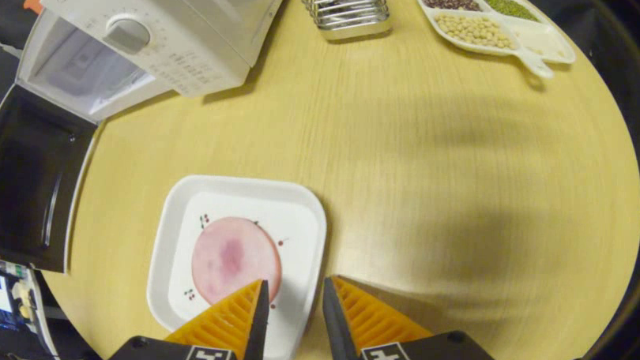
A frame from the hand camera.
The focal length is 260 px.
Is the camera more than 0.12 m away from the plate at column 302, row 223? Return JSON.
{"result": true}
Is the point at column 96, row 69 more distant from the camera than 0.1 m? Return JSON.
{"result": true}
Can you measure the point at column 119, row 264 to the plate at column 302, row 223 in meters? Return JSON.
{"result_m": 0.255}
